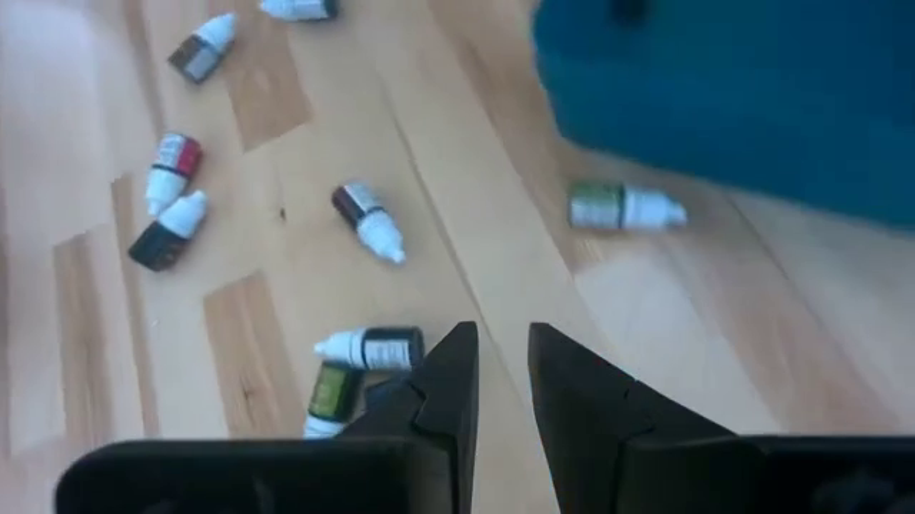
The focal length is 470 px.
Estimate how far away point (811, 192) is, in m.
0.181
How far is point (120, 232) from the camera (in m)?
0.268
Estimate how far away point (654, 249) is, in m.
0.205
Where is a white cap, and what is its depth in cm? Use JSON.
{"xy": [182, 216], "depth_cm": 24.4}
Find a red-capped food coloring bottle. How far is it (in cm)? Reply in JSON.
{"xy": [173, 170], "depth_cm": 25.5}
